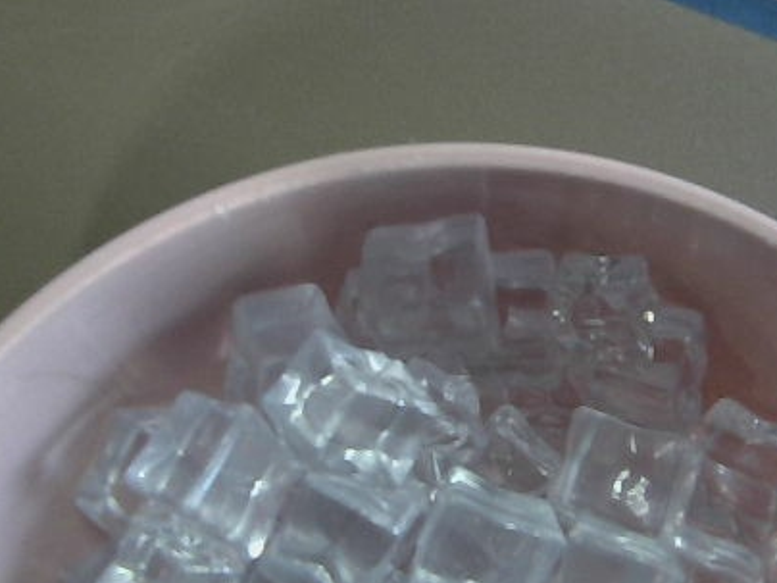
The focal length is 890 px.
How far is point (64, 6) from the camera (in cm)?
22.1
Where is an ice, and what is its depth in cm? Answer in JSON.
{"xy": [487, 543], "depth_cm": 17.4}
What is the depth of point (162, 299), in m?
0.159
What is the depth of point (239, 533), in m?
0.170
